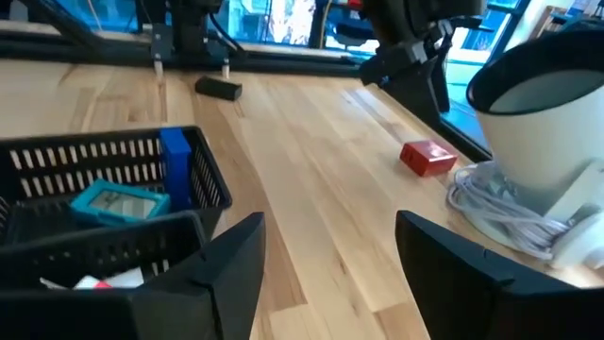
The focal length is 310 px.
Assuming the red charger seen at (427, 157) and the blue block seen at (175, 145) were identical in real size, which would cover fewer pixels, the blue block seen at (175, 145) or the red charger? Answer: the red charger
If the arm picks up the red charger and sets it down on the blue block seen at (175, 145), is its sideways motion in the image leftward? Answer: yes
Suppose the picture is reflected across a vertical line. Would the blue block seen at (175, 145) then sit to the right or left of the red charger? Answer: right
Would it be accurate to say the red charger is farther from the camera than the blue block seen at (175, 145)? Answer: yes
